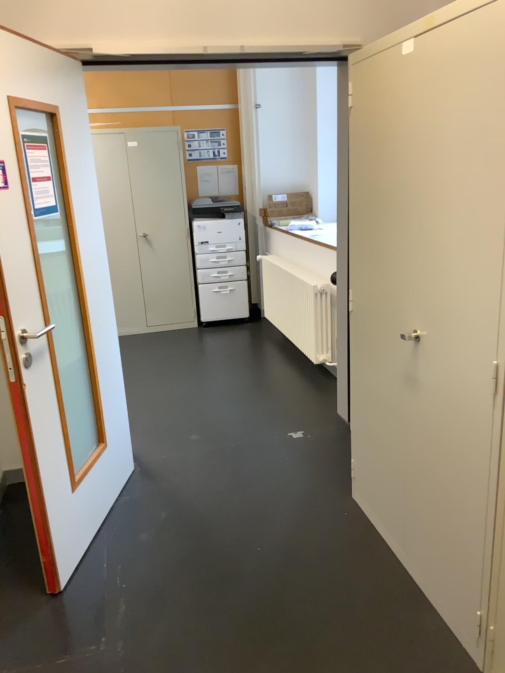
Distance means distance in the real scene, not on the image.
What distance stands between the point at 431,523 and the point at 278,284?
9.96ft

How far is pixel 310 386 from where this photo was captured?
3.99 metres

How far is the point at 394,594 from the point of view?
201 cm

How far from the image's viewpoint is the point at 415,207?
175 centimetres

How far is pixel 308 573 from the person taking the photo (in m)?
2.14

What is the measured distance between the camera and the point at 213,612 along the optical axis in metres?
1.98

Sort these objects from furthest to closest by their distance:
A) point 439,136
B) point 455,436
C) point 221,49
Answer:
1. point 221,49
2. point 455,436
3. point 439,136

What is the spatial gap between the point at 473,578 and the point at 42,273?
5.68ft

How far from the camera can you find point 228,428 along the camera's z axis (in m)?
3.41

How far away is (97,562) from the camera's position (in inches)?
89.4

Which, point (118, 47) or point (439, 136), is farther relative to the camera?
point (118, 47)

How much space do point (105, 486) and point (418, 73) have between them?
2097mm

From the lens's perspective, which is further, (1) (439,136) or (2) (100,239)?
(2) (100,239)

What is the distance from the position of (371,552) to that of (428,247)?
1.26 m

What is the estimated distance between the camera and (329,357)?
11.8ft

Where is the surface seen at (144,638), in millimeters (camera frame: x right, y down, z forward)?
(-362, 1052, 1895)

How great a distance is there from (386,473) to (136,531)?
43.9 inches

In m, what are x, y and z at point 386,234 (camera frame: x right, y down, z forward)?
(0.48, -0.34, 1.98)

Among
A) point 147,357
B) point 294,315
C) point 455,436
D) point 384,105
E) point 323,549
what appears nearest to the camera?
point 455,436

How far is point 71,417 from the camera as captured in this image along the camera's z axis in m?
2.26

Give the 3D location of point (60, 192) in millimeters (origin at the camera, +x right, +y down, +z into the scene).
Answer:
(-765, -550, 2238)

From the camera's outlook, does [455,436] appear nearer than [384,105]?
Yes

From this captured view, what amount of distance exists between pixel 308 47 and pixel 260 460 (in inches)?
80.3
